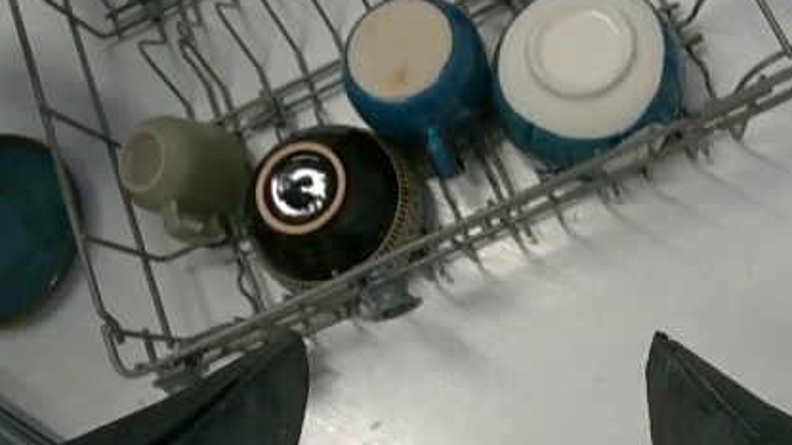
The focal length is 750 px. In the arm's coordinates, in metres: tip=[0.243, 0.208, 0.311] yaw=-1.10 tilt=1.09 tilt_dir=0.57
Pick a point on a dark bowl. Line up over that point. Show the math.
Dark bowl: at (334, 203)
Going straight down, the gripper lands at: (590, 399)
Offset right in the picture ≈ -0.132 m
Offset up in the picture ≈ 0.103 m
Picture right, in the arm's axes = (cos(yaw), sin(yaw)) = (cos(-1.10), sin(-1.10)) = (0.454, -0.891)
Picture up, in the arm's axes = (-sin(yaw), cos(yaw)) = (0.891, 0.454)
Move = offset right × picture right + offset up × picture up = -0.132 × (0.454, -0.891) + 0.103 × (0.891, 0.454) = (0.032, 0.164) m
Goal = tip + move = (0.243, 0.208) + (0.032, 0.164) = (0.275, 0.372) m
Distance to move = √(0.032² + 0.164²) = 0.167 m
Lined up before moving (within 0.02 m)? 0.167 ≥ 0.02, so no
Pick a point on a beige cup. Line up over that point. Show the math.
Beige cup: at (186, 174)
Going straight down, the gripper lands at: (590, 399)
Offset right in the picture ≈ -0.235 m
Offset up in the picture ≈ 0.131 m
Picture right, in the arm's axes = (cos(yaw), sin(yaw)) = (cos(-1.10), sin(-1.10)) = (0.454, -0.891)
Picture up, in the arm's axes = (-sin(yaw), cos(yaw)) = (0.891, 0.454)
Move = offset right × picture right + offset up × picture up = -0.235 × (0.454, -0.891) + 0.131 × (0.891, 0.454) = (0.010, 0.269) m
Goal = tip + move = (0.243, 0.208) + (0.010, 0.269) = (0.253, 0.477) m
Distance to move = √(0.010² + 0.269²) = 0.269 m
Lined up before moving (within 0.02 m)? 0.269 ≥ 0.02, so no
